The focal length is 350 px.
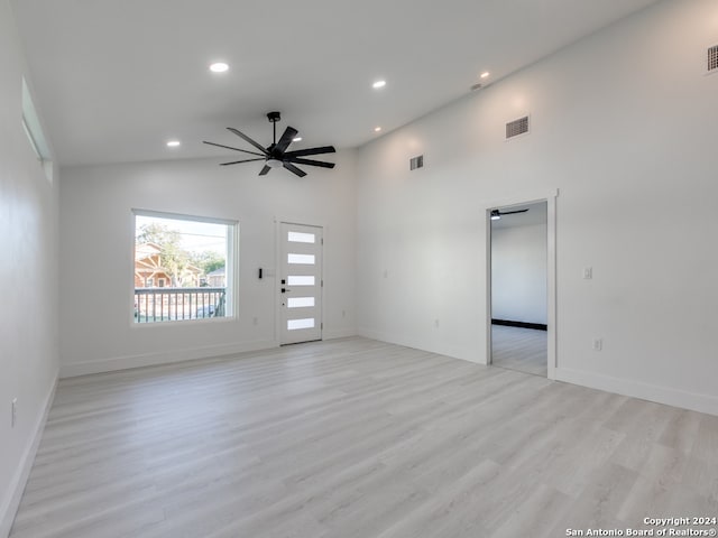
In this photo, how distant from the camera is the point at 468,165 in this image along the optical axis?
207 inches

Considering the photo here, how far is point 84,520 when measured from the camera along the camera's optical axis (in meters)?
1.82

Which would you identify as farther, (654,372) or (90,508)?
(654,372)

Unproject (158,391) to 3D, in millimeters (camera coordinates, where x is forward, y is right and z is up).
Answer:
(3855, -2186, -1341)

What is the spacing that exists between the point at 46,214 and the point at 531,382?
534 centimetres

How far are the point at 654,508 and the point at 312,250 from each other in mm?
5739

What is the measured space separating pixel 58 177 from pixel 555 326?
6.30 m

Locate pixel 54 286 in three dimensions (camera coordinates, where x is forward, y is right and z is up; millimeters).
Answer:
(3969, -3423, -195)

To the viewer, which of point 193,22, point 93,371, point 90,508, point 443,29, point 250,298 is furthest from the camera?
point 250,298

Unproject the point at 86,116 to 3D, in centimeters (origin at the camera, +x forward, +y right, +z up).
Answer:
(310, -238, 134)

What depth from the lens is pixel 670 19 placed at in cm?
345

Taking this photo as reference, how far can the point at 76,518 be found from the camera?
1.84 m

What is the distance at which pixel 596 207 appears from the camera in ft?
12.9

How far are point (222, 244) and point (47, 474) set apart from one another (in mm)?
4055

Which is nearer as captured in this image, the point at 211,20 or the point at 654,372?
the point at 211,20

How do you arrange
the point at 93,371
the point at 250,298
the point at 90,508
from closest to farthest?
the point at 90,508 < the point at 93,371 < the point at 250,298

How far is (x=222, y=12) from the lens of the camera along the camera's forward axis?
2273 mm

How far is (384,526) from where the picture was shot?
69.8 inches

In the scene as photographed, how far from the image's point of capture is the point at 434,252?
5.74 metres

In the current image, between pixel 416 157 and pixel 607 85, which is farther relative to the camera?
pixel 416 157

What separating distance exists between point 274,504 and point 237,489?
29 centimetres

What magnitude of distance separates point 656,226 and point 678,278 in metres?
0.53

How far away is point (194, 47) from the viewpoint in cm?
254
